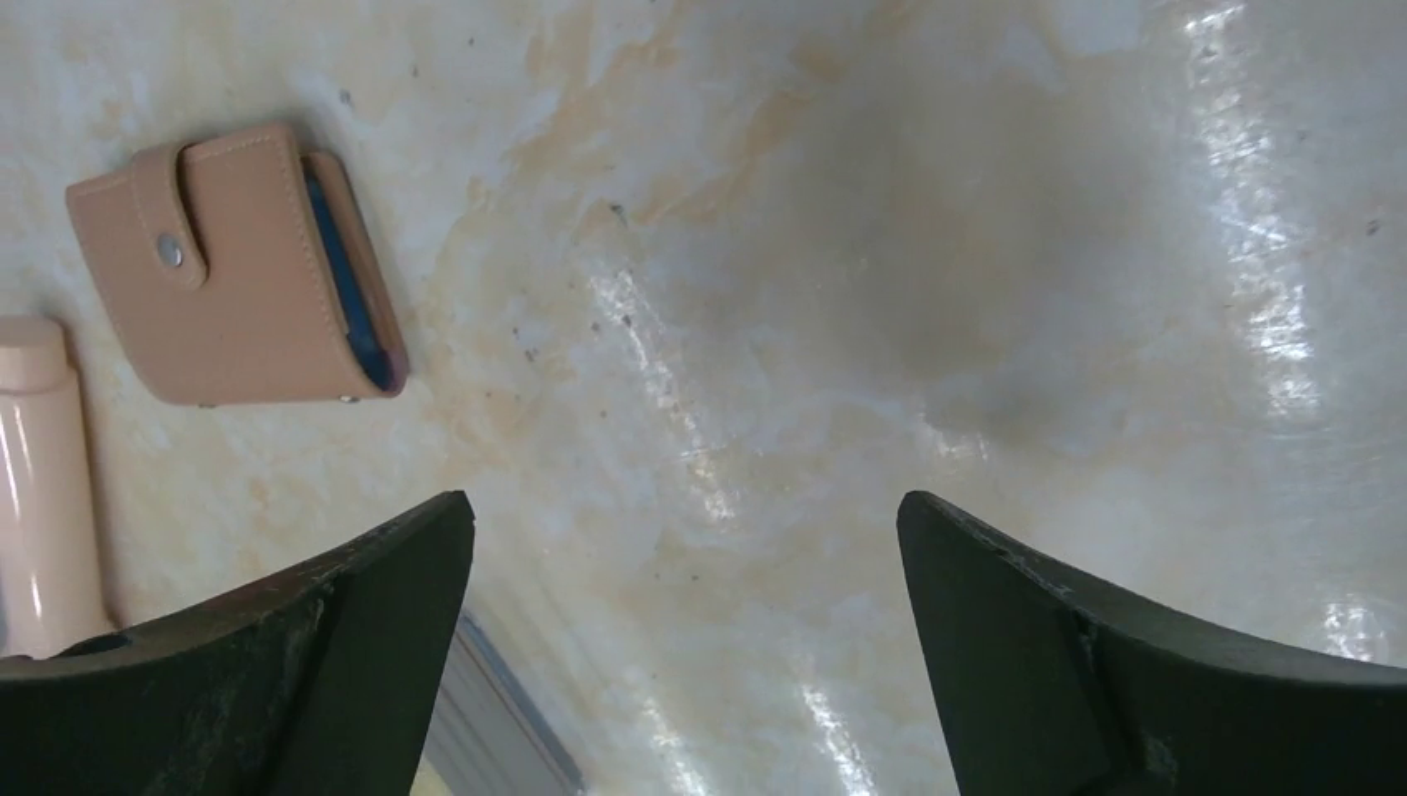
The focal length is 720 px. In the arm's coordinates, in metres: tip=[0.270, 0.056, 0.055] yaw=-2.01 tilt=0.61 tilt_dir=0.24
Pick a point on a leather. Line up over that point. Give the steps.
Leather: at (226, 322)
Spot straight below the gripper: (752, 423)
Gap right in the picture ≈ -0.165 m
Gap up in the picture ≈ 0.012 m
Picture right, in the arm's axes = (cos(yaw), sin(yaw)) = (cos(-2.01), sin(-2.01)) = (-0.425, -0.905)
Picture up, in the arm's axes = (-sin(yaw), cos(yaw)) = (0.905, -0.425)
Move = gap right × picture right + gap up × picture up = -0.165 × (-0.425, -0.905) + 0.012 × (0.905, -0.425) = (0.081, 0.144) m
Target = tip + move = (0.270, 0.056) + (0.081, 0.144) = (0.351, 0.200) m
Distance to move = √(0.081² + 0.144²) = 0.165 m
Lined up already (within 0.02 m)? 0.165 ≥ 0.02, so no
